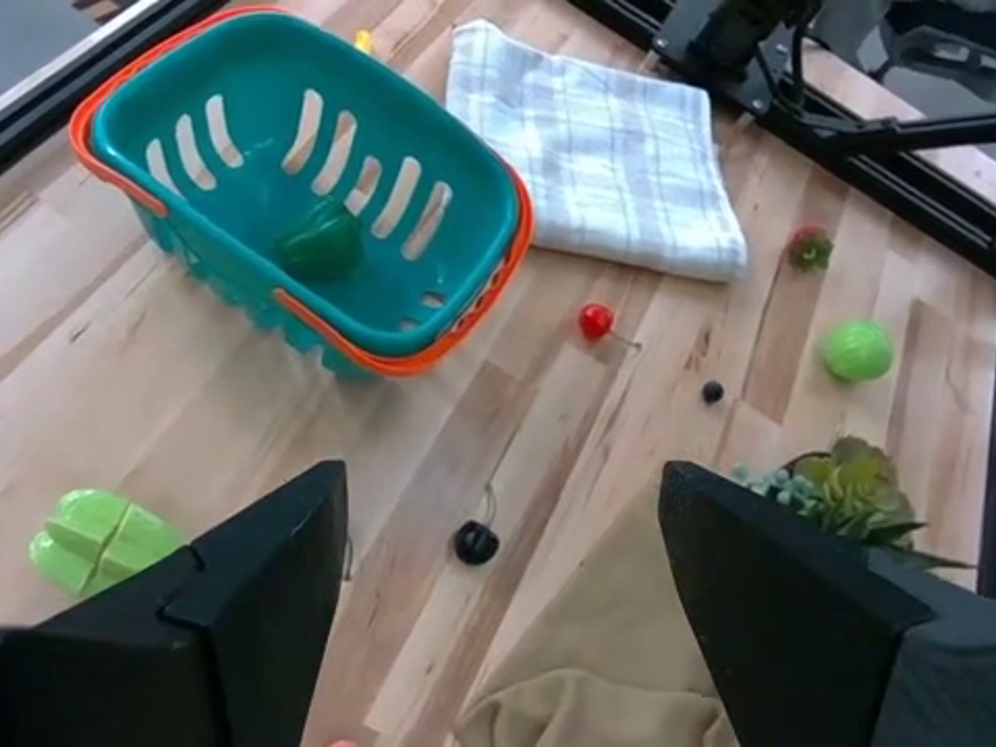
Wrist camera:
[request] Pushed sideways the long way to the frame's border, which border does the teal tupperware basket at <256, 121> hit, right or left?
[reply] right
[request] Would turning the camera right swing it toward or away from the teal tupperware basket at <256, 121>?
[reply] away from
